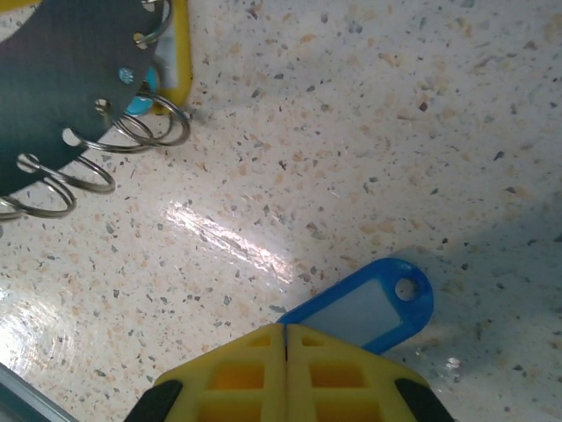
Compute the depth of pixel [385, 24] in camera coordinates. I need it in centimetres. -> About 8.7 cm.
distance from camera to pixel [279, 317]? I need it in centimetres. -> About 10.3 cm.
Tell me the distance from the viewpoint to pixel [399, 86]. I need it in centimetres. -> About 8.8 cm.
